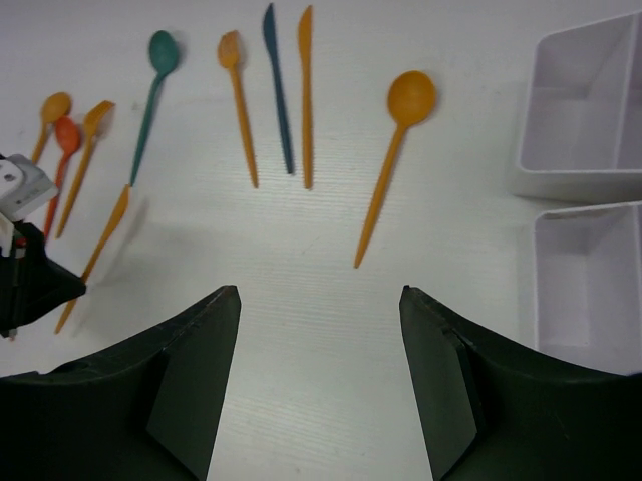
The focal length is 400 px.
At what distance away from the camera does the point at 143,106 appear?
45.1 centimetres

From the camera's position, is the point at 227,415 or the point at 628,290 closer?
the point at 628,290

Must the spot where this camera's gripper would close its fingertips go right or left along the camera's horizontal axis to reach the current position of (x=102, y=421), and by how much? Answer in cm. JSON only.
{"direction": "left", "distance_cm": 3.3}

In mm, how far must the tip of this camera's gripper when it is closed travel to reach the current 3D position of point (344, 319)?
207

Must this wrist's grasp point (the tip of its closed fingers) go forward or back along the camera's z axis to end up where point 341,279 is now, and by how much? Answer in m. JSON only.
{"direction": "forward", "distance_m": 0.204}

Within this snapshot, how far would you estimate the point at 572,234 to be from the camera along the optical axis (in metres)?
0.283

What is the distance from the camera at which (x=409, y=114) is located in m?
0.341

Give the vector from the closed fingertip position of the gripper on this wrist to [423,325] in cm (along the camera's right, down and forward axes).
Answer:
(3.1, 0.4, -3.4)

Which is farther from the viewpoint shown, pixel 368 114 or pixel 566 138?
pixel 368 114

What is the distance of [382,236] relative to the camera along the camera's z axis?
345mm

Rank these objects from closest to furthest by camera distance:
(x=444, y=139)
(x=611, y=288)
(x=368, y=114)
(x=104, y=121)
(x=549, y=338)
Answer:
(x=611, y=288), (x=549, y=338), (x=444, y=139), (x=368, y=114), (x=104, y=121)

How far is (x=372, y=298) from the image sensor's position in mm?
343

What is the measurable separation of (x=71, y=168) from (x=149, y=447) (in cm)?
50.1

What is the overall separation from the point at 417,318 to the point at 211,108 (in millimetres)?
368

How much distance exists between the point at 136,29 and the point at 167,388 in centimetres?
51.0

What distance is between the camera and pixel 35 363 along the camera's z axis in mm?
467

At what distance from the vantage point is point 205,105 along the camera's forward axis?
1.384ft

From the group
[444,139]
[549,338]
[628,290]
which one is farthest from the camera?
[444,139]

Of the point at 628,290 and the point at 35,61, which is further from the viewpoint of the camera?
the point at 35,61

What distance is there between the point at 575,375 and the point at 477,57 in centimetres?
33.6

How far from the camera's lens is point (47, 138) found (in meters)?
0.498

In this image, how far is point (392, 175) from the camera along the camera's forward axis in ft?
1.139

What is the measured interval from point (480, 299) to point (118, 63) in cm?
47.8

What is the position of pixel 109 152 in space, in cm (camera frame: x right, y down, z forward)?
(-24.4, -10.1, 46.1)

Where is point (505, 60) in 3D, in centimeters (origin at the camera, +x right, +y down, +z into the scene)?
(15.6, -14.9, 32.6)

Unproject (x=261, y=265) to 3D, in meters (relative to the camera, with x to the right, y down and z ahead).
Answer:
(-0.054, 0.025, 0.381)

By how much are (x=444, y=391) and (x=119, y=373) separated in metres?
0.072
